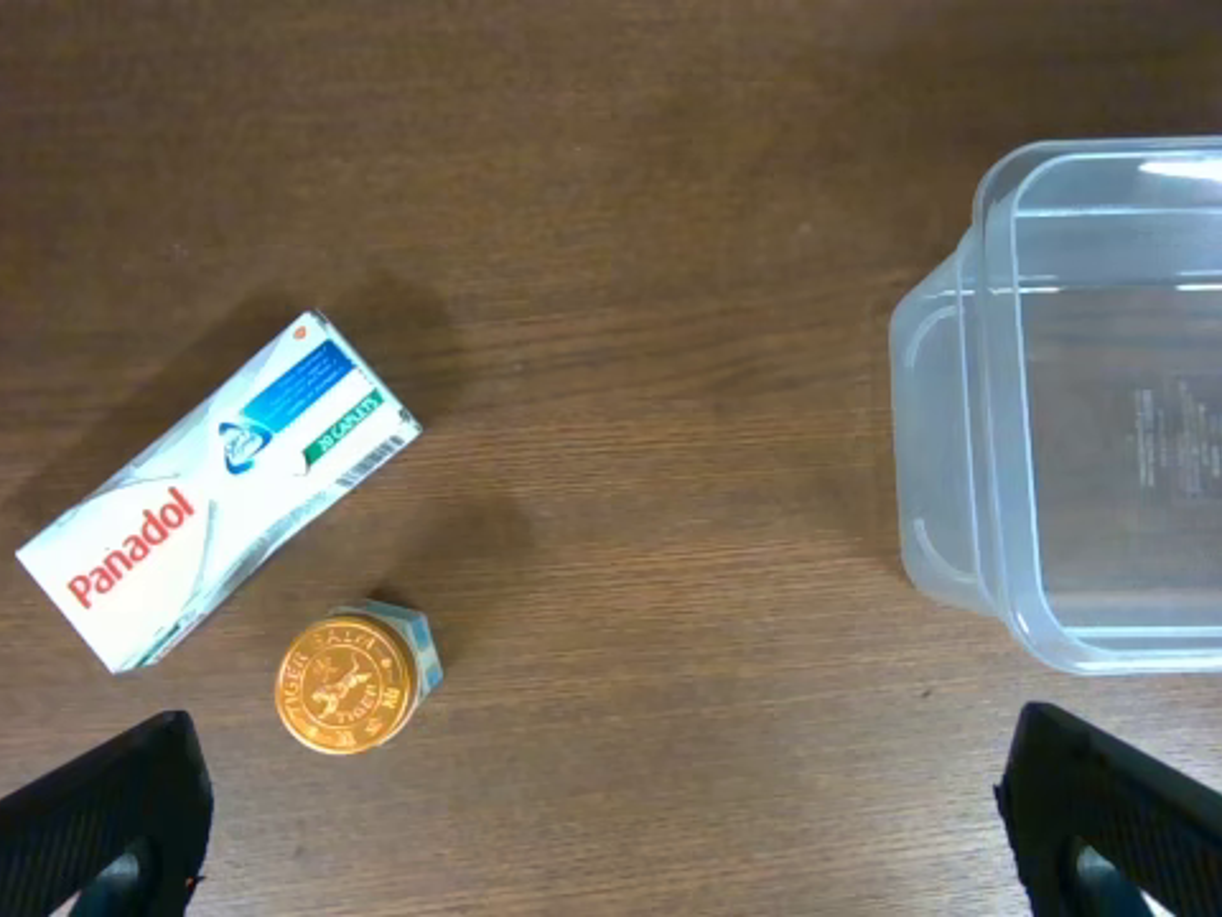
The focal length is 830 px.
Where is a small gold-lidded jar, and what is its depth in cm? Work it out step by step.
Location: (360, 673)
Endpoints: (309, 627), (405, 722)
Span in pixels = sqrt((405 - 309)^2 + (722 - 627)^2) = 135 px
Actual span ≈ 3.9 cm
Distance = focal length * actual span / span in pixels = 830 * 3.9 / 135 = 24.0 cm
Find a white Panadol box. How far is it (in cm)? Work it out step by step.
Location: (148, 551)
Endpoints: (69, 620), (370, 369)
Span in pixels = sqrt((370 - 69)^2 + (620 - 369)^2) = 392 px
Actual span ≈ 12.2 cm
Distance = focal length * actual span / span in pixels = 830 * 12.2 / 392 = 25.8 cm
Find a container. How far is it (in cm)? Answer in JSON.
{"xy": [1157, 342], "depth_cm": 30.5}
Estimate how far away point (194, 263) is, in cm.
29.8
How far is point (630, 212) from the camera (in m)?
0.305
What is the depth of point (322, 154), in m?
0.304
